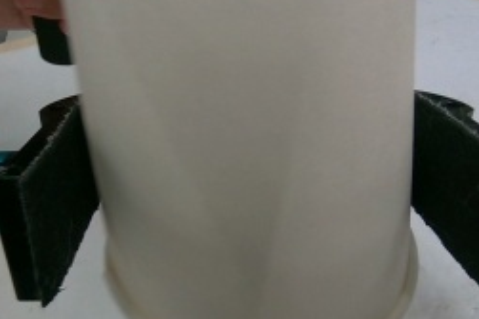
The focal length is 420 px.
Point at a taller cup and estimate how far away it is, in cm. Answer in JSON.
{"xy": [241, 10], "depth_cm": 6.6}
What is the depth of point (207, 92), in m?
0.072
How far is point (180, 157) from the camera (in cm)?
7.7
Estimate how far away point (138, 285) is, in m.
0.095
